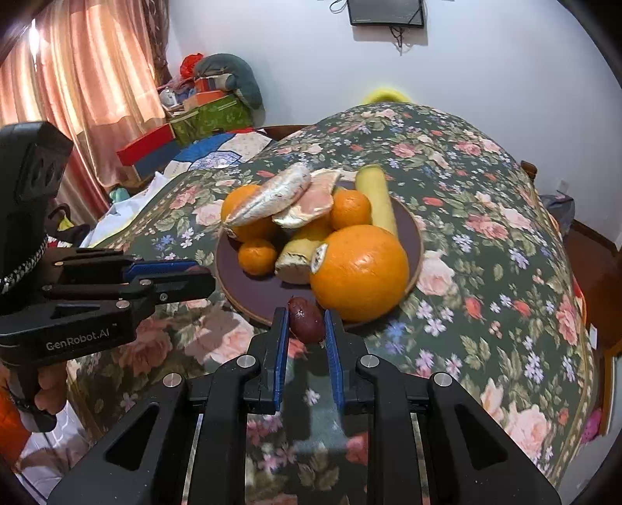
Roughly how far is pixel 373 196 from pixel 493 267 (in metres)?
0.141

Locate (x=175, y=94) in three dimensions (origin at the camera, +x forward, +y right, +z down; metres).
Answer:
(1.318, -0.968, -1.237)

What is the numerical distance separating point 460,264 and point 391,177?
0.569ft

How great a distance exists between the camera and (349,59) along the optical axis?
100.9 cm

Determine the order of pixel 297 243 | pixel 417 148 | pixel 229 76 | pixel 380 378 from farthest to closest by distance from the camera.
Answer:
pixel 229 76
pixel 417 148
pixel 297 243
pixel 380 378

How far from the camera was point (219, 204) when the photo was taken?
29.9 centimetres

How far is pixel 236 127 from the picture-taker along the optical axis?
1461 millimetres

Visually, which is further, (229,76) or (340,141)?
(229,76)

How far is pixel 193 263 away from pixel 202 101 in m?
1.555

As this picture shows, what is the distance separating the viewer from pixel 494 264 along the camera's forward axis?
0.595 feet

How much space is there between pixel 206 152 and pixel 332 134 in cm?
65.3

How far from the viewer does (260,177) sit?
353 millimetres

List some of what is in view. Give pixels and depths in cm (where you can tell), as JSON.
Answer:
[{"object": "screen", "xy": [384, 12]}, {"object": "table", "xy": [485, 232], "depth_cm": 21.4}, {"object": "dark round plate", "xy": [248, 287], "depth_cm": 20.1}]

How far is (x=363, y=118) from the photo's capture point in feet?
1.630

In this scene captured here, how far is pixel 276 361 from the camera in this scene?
80 millimetres

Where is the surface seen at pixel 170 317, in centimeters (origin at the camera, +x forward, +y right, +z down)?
(18.4, -11.8, 5.2)

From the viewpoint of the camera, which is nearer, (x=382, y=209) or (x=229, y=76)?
(x=382, y=209)

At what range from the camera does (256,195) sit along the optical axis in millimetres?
184
